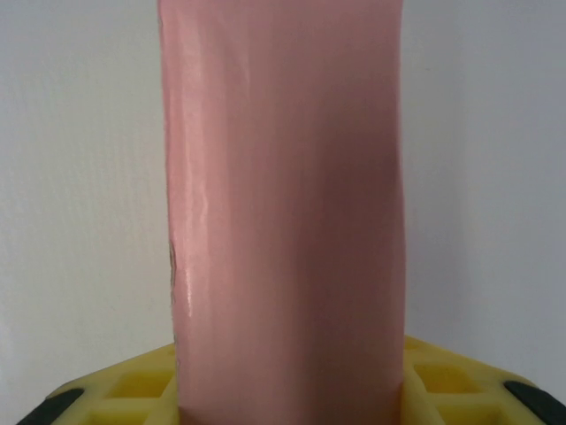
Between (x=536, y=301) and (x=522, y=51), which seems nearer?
(x=522, y=51)

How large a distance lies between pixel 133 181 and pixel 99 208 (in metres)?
0.02

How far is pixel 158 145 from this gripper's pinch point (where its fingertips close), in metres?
0.11

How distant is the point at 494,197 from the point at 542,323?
4.56 inches

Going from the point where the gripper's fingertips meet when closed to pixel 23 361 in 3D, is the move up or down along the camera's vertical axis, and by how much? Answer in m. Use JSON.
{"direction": "down", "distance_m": 0.028}

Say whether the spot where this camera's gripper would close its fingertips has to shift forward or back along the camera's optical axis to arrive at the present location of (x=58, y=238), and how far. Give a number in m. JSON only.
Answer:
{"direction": "forward", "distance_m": 0.052}

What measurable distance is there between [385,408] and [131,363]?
53 millimetres

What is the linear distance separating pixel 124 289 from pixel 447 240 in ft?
0.62

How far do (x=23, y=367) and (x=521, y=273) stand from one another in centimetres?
30.1

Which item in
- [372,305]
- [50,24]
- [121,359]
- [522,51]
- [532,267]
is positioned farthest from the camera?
[532,267]

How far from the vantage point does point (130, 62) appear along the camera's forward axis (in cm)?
14.6

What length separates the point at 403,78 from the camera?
0.19 metres

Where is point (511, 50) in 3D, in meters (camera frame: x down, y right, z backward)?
(-0.103, 0.144, -0.218)

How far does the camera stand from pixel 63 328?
0.15 metres

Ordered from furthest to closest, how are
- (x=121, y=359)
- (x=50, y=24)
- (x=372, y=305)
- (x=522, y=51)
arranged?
(x=522, y=51), (x=121, y=359), (x=50, y=24), (x=372, y=305)

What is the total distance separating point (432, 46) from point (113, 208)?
0.19m

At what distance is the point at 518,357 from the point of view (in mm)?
258

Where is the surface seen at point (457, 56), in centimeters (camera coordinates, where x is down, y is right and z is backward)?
(-9.3, 10.3, -20.4)

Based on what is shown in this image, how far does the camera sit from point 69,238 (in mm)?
147

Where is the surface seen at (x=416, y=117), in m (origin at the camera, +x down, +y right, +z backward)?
(-0.055, 0.076, -0.199)

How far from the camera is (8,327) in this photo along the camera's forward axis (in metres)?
0.14

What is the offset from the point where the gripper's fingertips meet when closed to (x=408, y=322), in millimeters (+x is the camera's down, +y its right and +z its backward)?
(34, 77, -123)

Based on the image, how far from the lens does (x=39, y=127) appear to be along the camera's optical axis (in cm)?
13.8

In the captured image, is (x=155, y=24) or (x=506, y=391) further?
(x=155, y=24)

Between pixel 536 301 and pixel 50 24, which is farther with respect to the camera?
pixel 536 301

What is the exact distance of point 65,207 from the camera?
144 mm

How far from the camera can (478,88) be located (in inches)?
8.36
